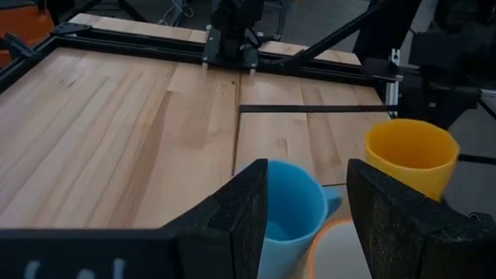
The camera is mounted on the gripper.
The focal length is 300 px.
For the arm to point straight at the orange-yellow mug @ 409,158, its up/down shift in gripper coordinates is 10 centimetres down.
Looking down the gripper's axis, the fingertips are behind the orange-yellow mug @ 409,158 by 21 centimetres.
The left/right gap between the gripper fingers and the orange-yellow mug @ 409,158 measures 13 centimetres right.
